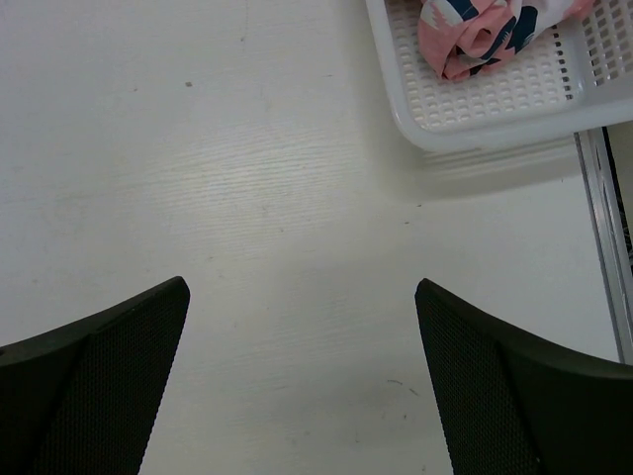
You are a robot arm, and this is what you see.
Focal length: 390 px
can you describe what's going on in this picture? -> a gripper with two dark jaws is held over a mostly bare, pale surface with a few small marks on it. in the top right corner there's a white plastic basket with a crumpled pink, navy and white cloth item inside. a shiny metal-looking strip runs along the right edge of the surface.
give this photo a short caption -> gripper above a scuffed pale surface
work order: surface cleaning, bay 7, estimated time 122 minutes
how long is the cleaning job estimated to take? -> 122 minutes
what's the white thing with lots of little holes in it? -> a plastic basket
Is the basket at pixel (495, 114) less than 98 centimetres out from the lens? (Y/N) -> Y
